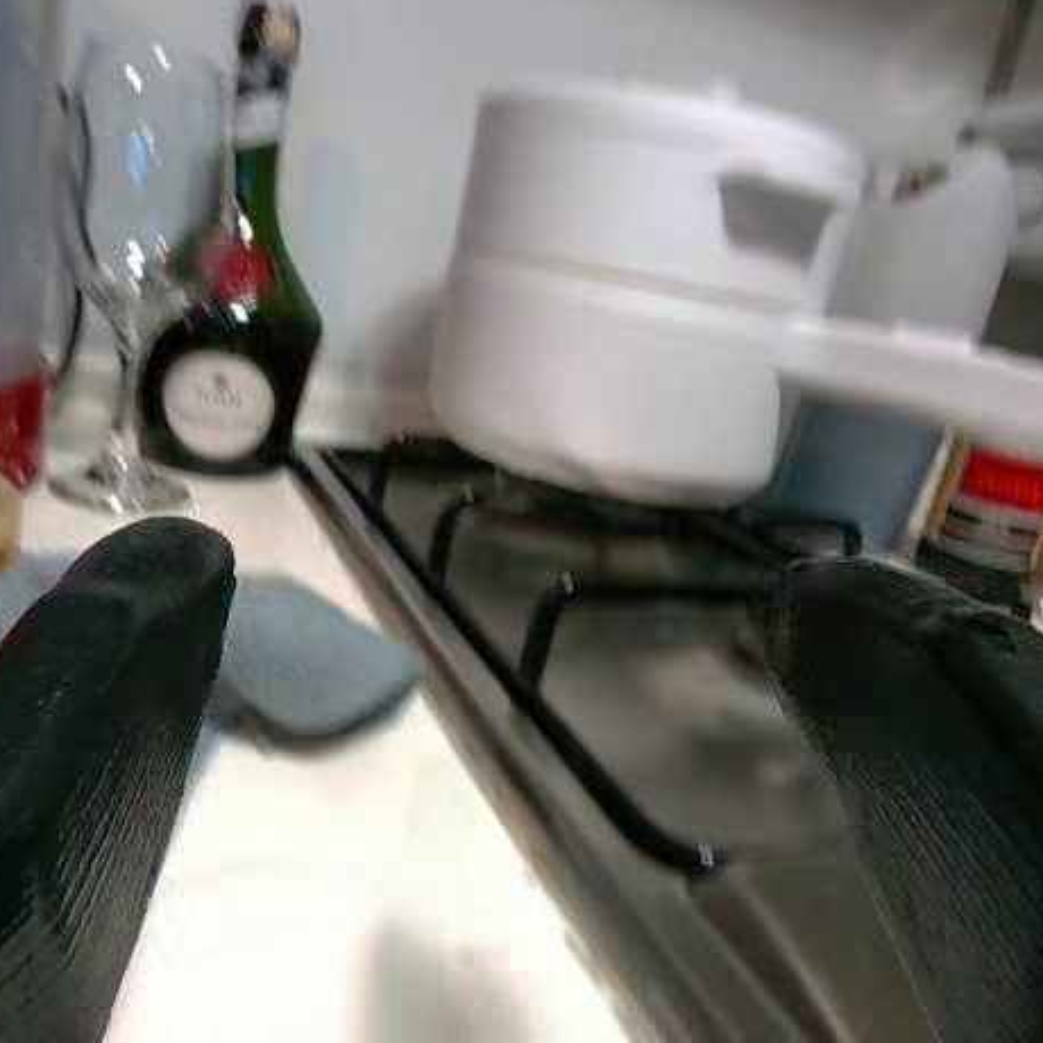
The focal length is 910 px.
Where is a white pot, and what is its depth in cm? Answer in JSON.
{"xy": [631, 182], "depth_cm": 40.0}
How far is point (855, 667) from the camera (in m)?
0.084
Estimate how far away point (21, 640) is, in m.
0.069
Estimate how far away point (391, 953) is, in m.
0.189
